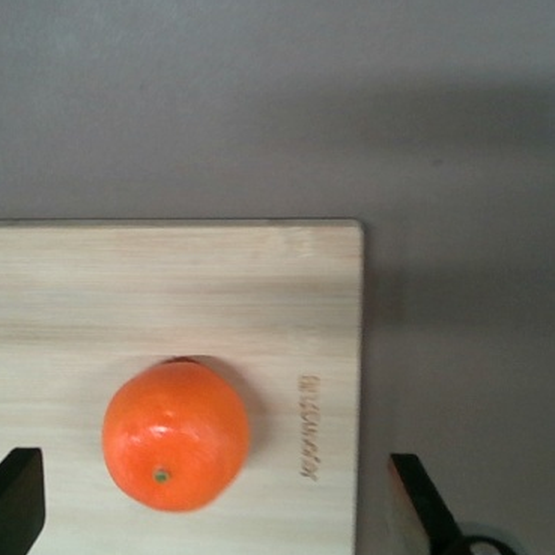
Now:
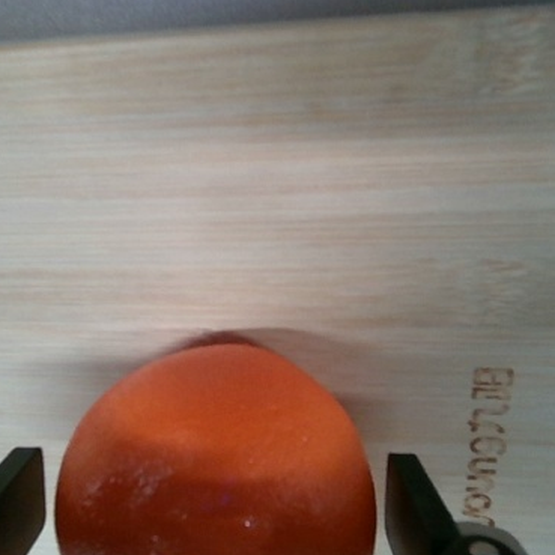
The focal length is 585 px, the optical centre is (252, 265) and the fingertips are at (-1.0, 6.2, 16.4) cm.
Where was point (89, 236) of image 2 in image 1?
[119, 310]
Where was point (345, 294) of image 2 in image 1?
[238, 339]
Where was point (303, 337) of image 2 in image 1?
[220, 359]
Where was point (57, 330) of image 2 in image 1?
[99, 355]
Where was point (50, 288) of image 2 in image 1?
[98, 333]
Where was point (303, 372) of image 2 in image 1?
[220, 378]
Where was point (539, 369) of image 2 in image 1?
[329, 377]
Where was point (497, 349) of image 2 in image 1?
[309, 367]
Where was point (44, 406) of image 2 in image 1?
[88, 396]
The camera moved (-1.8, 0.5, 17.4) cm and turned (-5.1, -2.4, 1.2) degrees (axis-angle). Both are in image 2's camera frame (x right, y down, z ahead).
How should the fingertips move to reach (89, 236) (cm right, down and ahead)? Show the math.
Same point in image 1: (119, 310)
Lens distortion: small
With the camera's turn undone = (119, 310) rotated by (5.1, 2.4, -1.2) degrees = (145, 260)
Parallax in x = 145 - 89 = 56 px
Pixels from centre = 145 - 252 = -107 px
Depth = (focal length · move right - pixels from centre · move ahead) / parallax = (585 · (-1.8) - (-107) · 17.4) / 56 = (-1053 - (-1861.8)) / 56 = 808.8 / 56 = 14.4 cm
Right of the camera = (x - centre x) · depth / focal length = (89 - 252) · 14.4 / 585 = -4.0 cm
Down from the camera = (y - centre y) · depth / focal length = (236 - 265) · 14.4 / 585 = -0.7 cm
From the fingertips = (right, down, depth) - fingertips = (-4.0, -0.7, 14.4) - (-1.0, 6.2, 16.4) = (-3.0, -6.9, -2.0) cm
Between the fingers? no
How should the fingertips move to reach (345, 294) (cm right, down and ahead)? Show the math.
Same point in image 1: (238, 339)
Lens distortion: small
With the camera's turn undone = (238, 339) rotated by (5.1, 2.4, -1.2) degrees = (264, 287)
Parallax in x = 264 - 345 = -81 px
Pixels from centre = 264 - 252 = 12 px
Depth = (focal length · move right - pixels from centre · move ahead) / parallax = (585 · (-1.8) - 12 · 17.4) / (-81) = (-1053 - 208.8) / (-81) = -1261.8 / (-81) = 15.6 cm
Right of the camera = (x - centre x) · depth / focal length = (345 - 252) · 15.6 / 585 = 2.5 cm
Down from the camera = (y - centre y) · depth / focal length = (294 - 265) · 15.6 / 585 = 0.8 cm
From the fingertips = (right, down, depth) - fingertips = (2.5, 0.8, 15.6) - (-1.0, 6.2, 16.4) = (3.5, -5.4, -0.8) cm
Between the fingers? no
